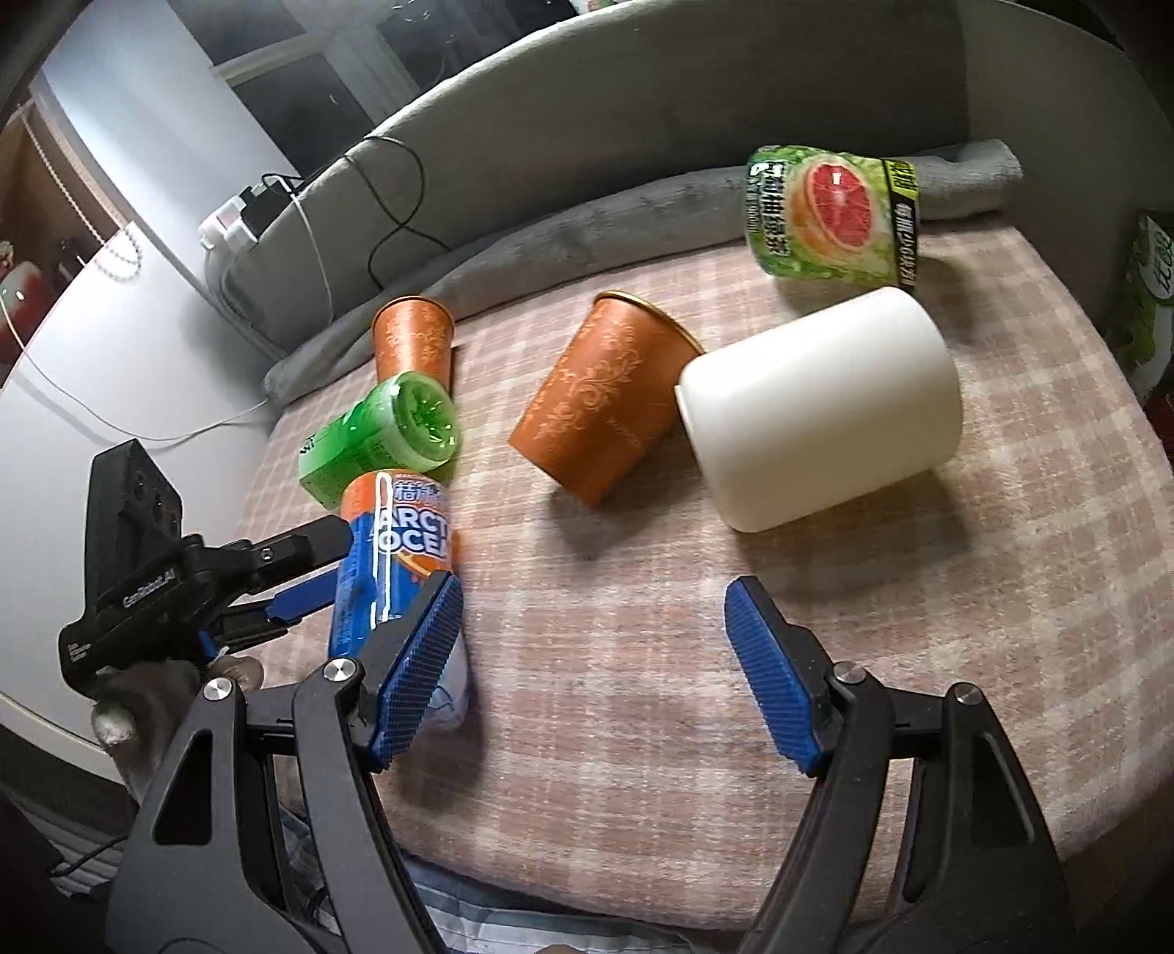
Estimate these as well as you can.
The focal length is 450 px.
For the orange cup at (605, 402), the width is 5.7 cm.
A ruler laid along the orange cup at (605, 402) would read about 8.5 cm.
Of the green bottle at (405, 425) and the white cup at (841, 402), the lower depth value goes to the white cup.
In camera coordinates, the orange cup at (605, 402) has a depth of 18.6 cm.
